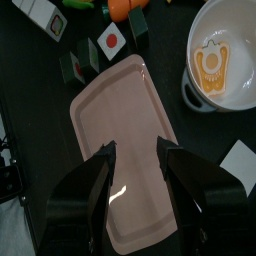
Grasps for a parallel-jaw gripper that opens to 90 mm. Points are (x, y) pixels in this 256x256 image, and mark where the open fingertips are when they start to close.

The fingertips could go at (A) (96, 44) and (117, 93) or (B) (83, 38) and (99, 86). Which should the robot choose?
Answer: B

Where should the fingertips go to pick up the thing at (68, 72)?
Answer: [[74, 45], [95, 91]]

